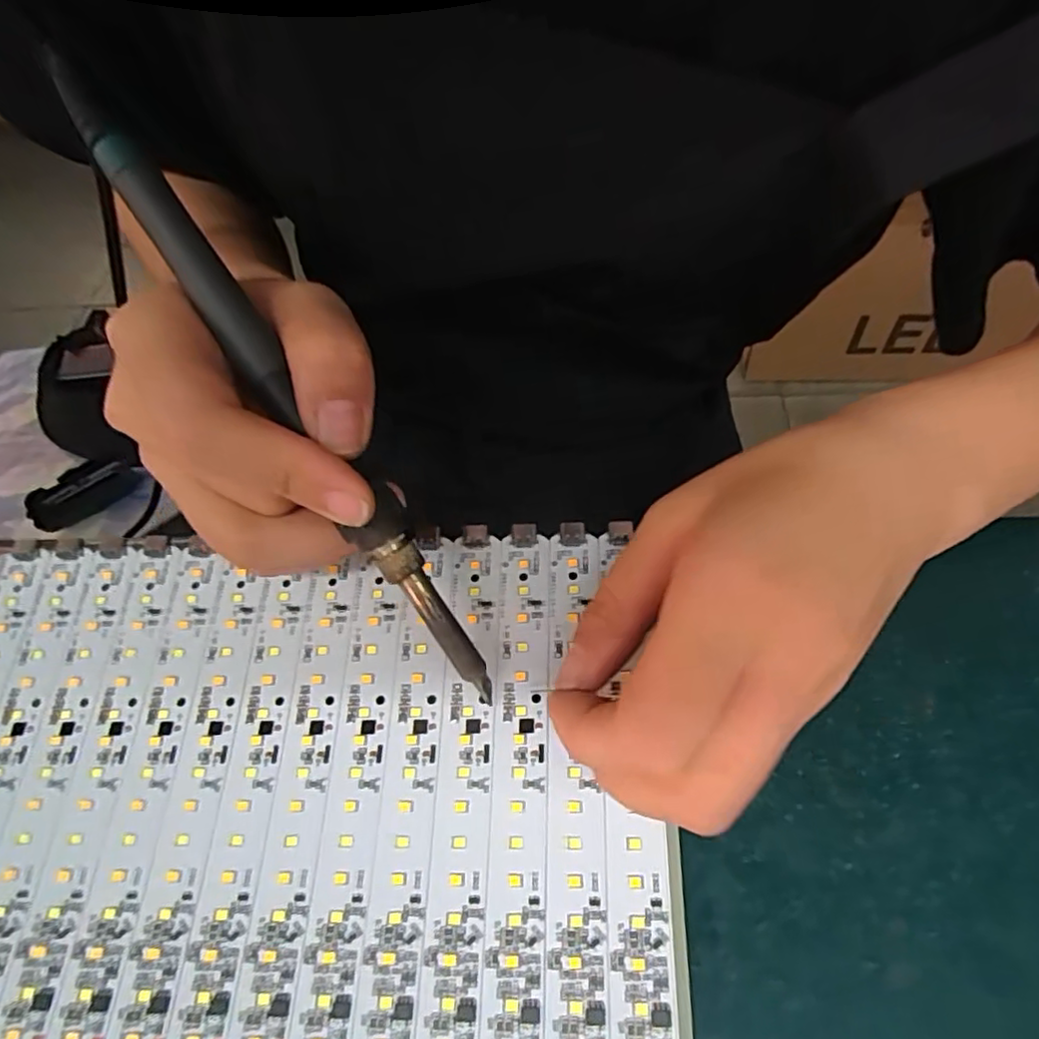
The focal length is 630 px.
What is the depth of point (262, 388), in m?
0.17
